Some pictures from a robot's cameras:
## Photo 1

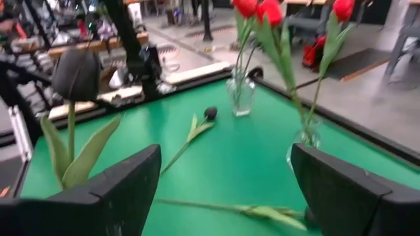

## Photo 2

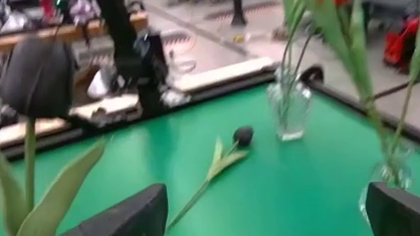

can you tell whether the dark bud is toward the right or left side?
left
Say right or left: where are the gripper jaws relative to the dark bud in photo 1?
right
